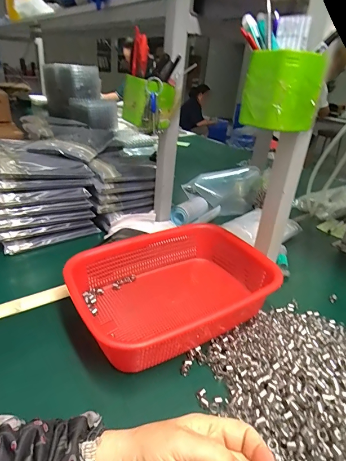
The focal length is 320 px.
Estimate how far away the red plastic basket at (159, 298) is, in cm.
47.7
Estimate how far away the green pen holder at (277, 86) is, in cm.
37.6
